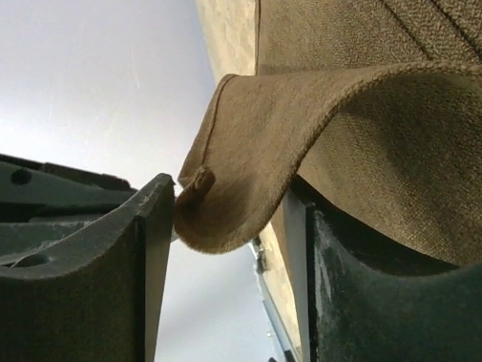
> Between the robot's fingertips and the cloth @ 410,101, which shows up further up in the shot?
The cloth @ 410,101 is further up in the shot.
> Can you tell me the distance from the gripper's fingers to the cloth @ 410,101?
That's about 6.7 centimetres.
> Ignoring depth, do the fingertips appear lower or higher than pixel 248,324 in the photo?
In the photo, the fingertips appear higher than pixel 248,324.
